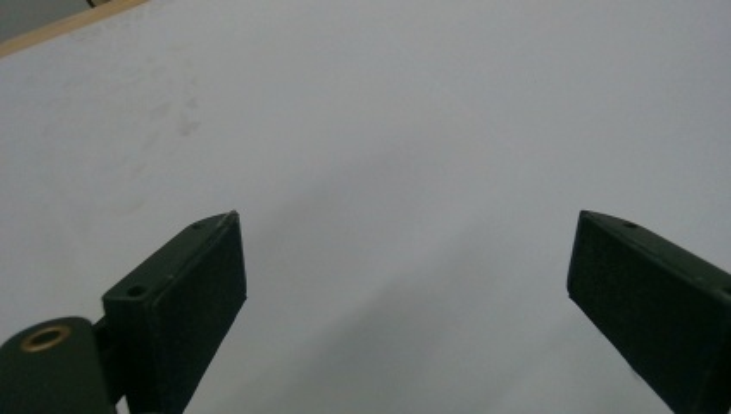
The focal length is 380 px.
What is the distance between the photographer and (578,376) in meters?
0.12

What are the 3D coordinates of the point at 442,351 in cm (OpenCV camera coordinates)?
(2.7, 5.1, 13.4)

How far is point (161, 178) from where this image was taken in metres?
0.20

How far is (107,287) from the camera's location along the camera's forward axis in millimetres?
166

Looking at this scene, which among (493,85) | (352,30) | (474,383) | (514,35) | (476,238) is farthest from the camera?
(352,30)

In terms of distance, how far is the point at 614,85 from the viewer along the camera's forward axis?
7.73 inches

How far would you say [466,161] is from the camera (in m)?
0.18

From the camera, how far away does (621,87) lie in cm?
19.5

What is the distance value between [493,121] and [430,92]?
1.60 inches

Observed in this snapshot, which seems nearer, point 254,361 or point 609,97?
point 254,361

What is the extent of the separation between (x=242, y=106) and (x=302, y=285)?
12.6 centimetres

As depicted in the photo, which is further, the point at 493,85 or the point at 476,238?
the point at 493,85

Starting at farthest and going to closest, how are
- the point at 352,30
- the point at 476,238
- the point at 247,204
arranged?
the point at 352,30 → the point at 247,204 → the point at 476,238

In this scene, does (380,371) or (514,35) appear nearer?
(380,371)

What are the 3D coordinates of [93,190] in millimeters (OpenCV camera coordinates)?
(-147, -9, 200)

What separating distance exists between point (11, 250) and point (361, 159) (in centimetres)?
17.9

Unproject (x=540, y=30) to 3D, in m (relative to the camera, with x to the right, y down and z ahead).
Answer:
(0.108, -0.110, 0.230)

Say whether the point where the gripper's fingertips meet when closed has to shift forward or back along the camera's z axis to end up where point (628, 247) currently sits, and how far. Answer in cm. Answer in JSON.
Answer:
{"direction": "back", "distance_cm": 3.7}

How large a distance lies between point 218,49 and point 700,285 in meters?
0.29

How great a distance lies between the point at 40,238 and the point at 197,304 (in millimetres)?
172

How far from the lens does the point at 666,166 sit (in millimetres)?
165

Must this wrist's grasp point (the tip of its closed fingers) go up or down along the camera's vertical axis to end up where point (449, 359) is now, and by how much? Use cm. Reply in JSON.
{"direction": "down", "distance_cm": 4.6}

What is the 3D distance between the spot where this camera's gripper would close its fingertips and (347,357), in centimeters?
5.5

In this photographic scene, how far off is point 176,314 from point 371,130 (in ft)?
0.49

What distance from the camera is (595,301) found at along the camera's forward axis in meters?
0.09

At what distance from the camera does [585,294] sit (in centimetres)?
9.1

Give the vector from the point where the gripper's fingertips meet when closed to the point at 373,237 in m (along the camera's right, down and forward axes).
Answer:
(-0.006, 0.006, 0.050)
